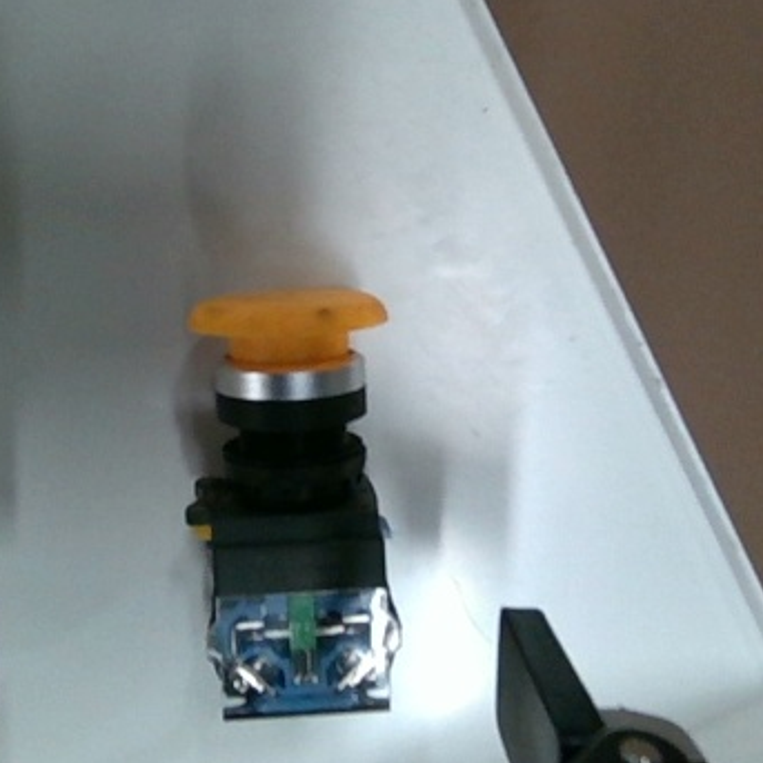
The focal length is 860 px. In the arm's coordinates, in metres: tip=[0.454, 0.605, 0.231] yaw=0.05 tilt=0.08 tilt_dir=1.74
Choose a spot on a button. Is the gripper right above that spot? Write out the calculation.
Button: at (288, 503)
Where the gripper would land: (253, 628)
Offset right in the picture ≈ 0.007 m
Offset up in the picture ≈ 0.025 m
Picture right, in the arm's axes = (cos(yaw), sin(yaw)) = (cos(0.05), sin(0.05)) = (0.999, 0.050)
Picture up, in the arm's axes = (-sin(yaw), cos(yaw)) = (-0.050, 0.999)
Move = offset right × picture right + offset up × picture up = 0.007 × (0.999, 0.050) + 0.025 × (-0.050, 0.999) = (0.006, 0.025) m
New position = tip + move = (0.454, 0.605) + (0.006, 0.025) = (0.460, 0.630) m
Length of the move = √(0.006² + 0.025²) = 0.026 m
Lined up (within 0.02 m)? 0.026 ≥ 0.02, so no
